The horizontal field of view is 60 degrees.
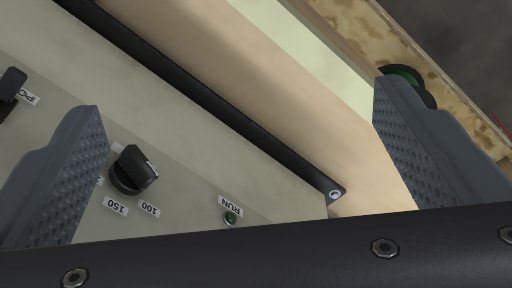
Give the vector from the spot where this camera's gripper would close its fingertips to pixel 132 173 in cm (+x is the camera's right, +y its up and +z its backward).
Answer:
(-9.3, -3.5, -19.0)

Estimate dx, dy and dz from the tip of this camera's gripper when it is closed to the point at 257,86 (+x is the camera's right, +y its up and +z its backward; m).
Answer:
(0.008, 0.058, -0.364)

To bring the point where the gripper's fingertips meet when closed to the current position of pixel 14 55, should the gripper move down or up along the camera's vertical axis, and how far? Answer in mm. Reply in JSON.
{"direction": "up", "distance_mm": 63}

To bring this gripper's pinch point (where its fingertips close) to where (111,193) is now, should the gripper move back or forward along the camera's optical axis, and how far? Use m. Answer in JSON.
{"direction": "forward", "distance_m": 0.184}

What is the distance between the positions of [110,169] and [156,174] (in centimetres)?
3.8

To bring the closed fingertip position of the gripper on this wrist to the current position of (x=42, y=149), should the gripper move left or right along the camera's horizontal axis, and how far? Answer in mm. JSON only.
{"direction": "left", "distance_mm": 58}

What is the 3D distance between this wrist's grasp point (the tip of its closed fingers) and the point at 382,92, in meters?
0.052

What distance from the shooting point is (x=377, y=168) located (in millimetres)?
602

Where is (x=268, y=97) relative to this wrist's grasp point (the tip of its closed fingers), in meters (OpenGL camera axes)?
(0.022, 0.046, -0.373)

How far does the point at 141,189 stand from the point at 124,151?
3.4 centimetres

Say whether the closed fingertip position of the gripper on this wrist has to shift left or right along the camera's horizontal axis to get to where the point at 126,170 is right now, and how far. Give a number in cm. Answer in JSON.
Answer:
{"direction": "left", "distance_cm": 9.8}

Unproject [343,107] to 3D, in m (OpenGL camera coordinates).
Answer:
(0.108, 0.045, -0.543)

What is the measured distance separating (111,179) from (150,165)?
1.29 inches

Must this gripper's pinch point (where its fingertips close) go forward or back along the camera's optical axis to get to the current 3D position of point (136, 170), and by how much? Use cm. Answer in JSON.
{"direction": "forward", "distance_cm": 18.8}

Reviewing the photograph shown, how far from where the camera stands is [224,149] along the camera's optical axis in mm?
506

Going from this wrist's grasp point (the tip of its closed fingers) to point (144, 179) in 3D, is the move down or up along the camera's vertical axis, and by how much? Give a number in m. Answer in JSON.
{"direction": "down", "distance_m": 0.040}

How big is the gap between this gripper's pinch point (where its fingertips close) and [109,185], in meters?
0.223

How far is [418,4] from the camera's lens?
53.14 inches

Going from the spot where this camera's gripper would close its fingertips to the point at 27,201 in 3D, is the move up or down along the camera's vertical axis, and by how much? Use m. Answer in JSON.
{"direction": "down", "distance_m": 0.026}

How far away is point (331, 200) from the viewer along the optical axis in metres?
0.630
